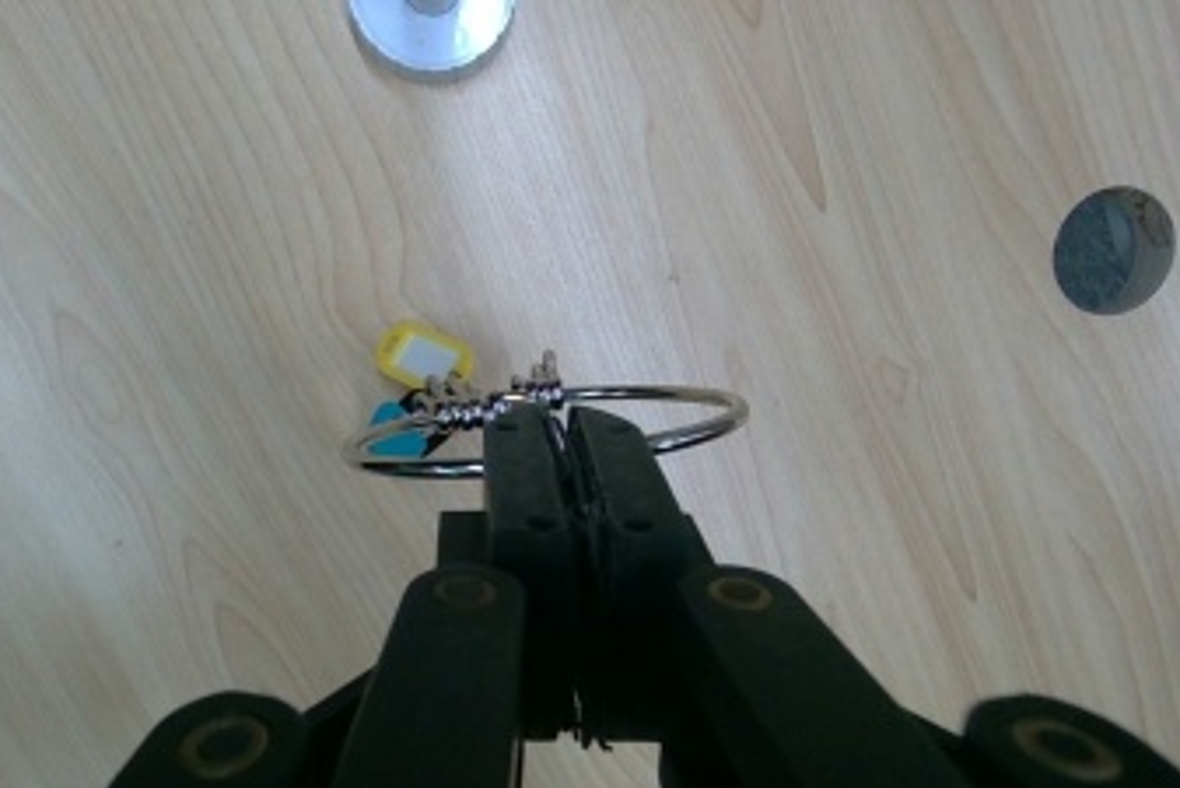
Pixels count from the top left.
Input: Any idea how wide the small grey disc is? (in centimetres) Tell me briefly.
Output: 4.9 cm
Input: Not the pixel distance, the real one: how far is the yellow tag seen at (425, 355) from the small grey disc seen at (1115, 250)? (in centimetres) Answer in a sentence.
Output: They're about 28.3 cm apart.
